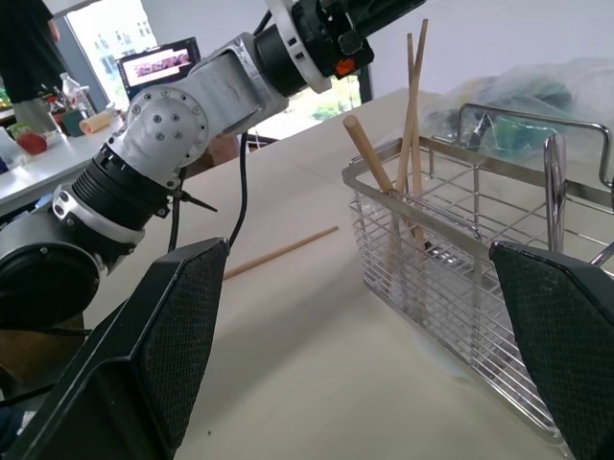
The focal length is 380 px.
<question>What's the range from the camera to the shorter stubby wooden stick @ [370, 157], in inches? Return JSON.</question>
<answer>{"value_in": 7.9}</answer>
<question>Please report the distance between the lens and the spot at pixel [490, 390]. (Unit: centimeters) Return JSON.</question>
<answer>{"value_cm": 27.3}</answer>
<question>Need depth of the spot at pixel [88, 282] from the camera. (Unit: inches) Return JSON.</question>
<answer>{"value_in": 9.7}</answer>
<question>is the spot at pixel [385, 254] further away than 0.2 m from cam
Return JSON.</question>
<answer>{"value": true}</answer>
